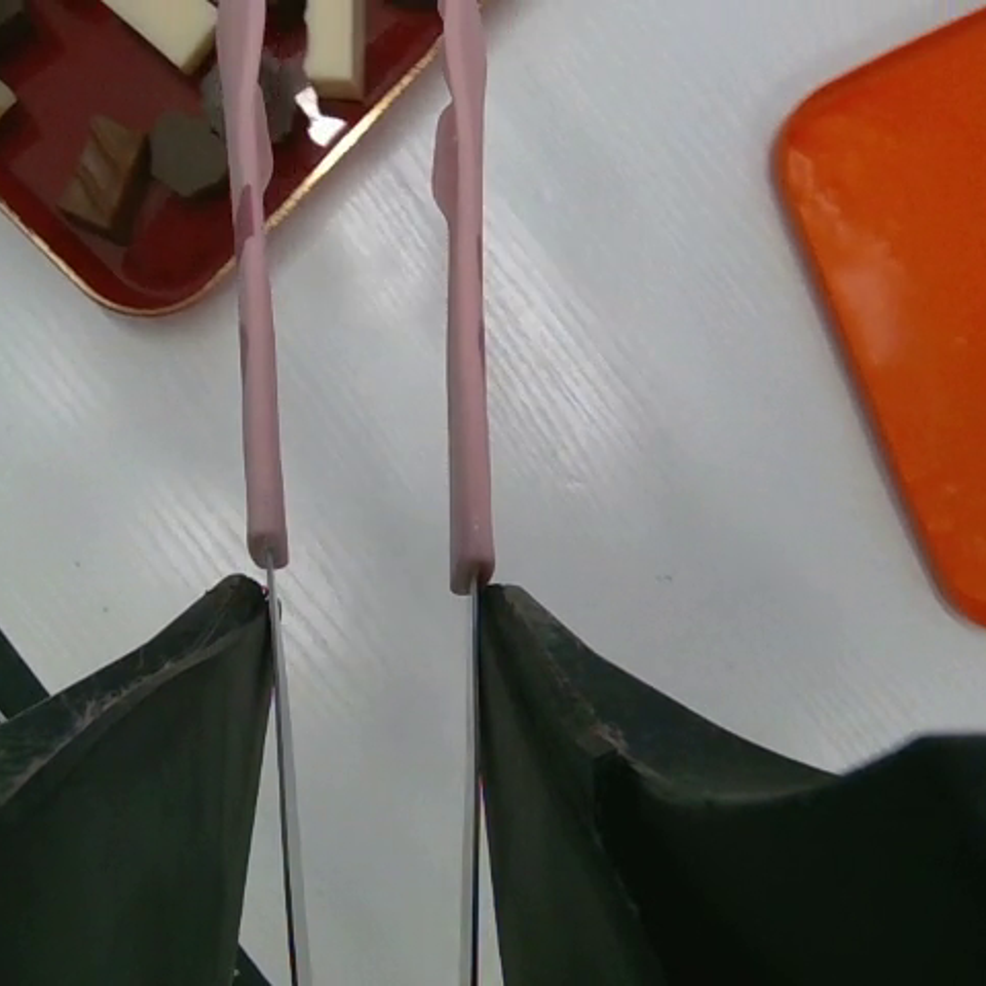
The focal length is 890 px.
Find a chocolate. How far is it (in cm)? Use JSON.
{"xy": [105, 194], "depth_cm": 27.7}
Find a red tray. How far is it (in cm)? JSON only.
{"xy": [87, 70], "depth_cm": 28.6}
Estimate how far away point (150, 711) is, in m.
0.09
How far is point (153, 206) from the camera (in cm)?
28.9
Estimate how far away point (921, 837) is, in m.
0.03
